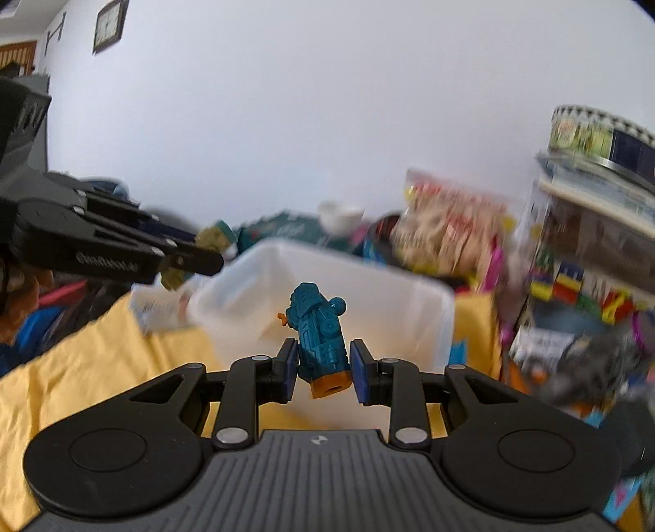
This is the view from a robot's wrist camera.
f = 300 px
[request] Point [282, 134] — depth (metres)? Number only.
[reply] 0.719
[request] Which lies at a shorter distance from the camera: point [493, 48] or point [217, 195]?
[reply] point [493, 48]
[request] Which of point [488, 370] or point [541, 362] is the shorter distance from the camera?
[reply] point [541, 362]
[request] What distance separates point [526, 356] from the camera (metres)? Number only.
[reply] 0.298
[request] depth of point [462, 179]
In metres, please. Number only.
[reply] 0.599
[request] Tell me how far it is between point [541, 362] and point [282, 134]. In metres, please. Number only.
[reply] 0.735
